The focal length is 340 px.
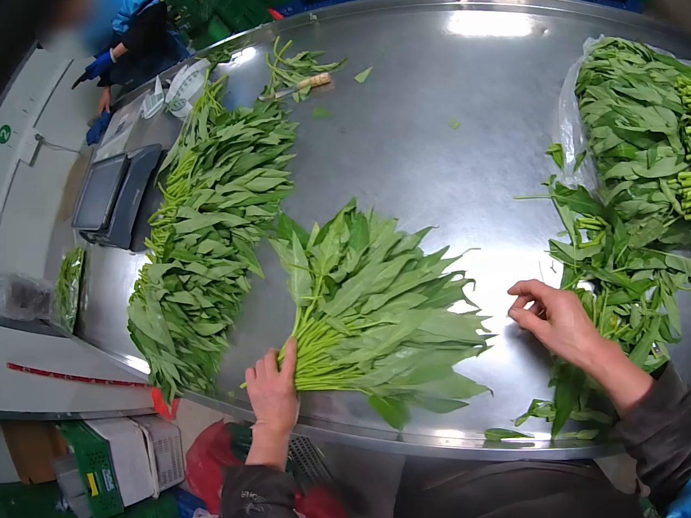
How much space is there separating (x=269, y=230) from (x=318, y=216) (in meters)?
0.11

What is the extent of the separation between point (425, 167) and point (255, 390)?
1.583ft

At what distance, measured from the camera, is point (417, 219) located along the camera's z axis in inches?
22.20

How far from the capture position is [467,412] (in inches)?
17.85

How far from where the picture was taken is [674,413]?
176 mm

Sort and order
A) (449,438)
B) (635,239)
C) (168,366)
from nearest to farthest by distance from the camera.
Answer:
(635,239)
(449,438)
(168,366)

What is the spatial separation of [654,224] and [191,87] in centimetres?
128.2

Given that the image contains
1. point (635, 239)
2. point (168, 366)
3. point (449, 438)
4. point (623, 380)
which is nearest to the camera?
point (623, 380)

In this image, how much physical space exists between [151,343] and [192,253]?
0.690 feet

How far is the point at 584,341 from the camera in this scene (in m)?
0.28

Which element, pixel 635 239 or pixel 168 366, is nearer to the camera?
pixel 635 239

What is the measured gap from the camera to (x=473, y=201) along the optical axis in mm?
538

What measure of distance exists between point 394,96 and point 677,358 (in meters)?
0.78

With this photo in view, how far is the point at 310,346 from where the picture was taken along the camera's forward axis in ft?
1.64

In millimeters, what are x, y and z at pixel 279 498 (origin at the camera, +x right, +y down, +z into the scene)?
(-105, 296, 339)

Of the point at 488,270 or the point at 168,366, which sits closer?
the point at 488,270

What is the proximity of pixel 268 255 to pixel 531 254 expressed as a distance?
1.579 ft

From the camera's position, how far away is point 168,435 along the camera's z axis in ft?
4.76

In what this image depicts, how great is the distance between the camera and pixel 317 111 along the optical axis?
0.72 metres

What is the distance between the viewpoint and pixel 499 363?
0.46 metres

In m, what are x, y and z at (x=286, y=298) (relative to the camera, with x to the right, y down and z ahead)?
(-0.109, 0.071, 0.604)

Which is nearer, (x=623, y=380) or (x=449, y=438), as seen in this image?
(x=623, y=380)

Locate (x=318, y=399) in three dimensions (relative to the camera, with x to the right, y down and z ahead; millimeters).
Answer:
(-55, 237, 538)
